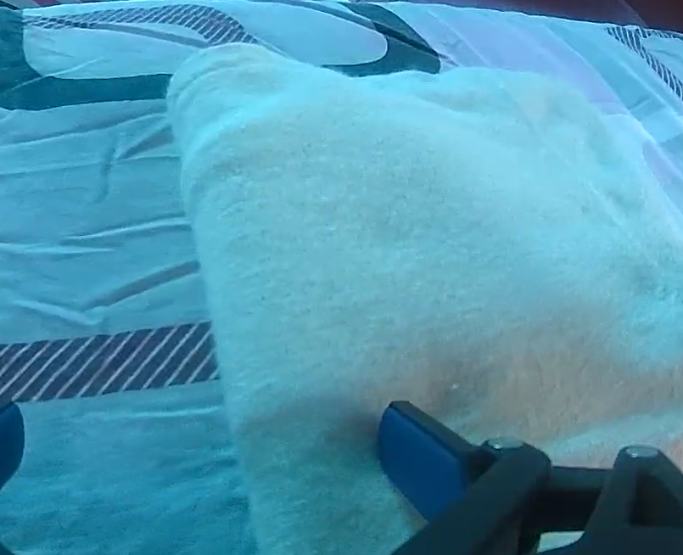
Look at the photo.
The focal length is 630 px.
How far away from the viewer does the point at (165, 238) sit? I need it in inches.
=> around 8.8 inches
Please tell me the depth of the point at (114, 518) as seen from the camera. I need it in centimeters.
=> around 15.4 centimeters
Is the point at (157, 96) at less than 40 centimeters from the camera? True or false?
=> true
